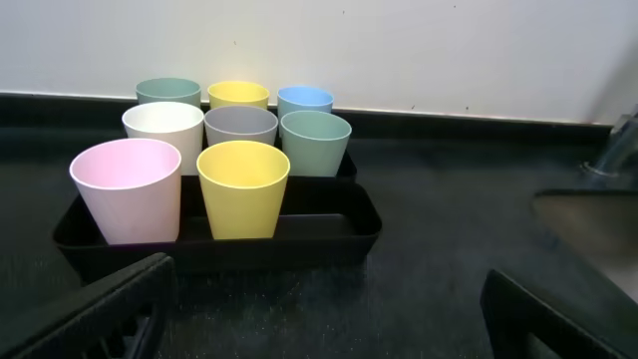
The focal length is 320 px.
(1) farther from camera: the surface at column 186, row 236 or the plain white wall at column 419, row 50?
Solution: The plain white wall at column 419, row 50, by depth.
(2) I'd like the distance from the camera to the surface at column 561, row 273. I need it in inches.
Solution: 12.8 inches, roughly.
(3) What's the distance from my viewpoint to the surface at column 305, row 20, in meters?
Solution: About 0.420 meters.
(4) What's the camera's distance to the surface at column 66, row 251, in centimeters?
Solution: 22.3 centimeters.
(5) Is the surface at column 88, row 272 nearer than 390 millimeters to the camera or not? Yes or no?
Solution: Yes.
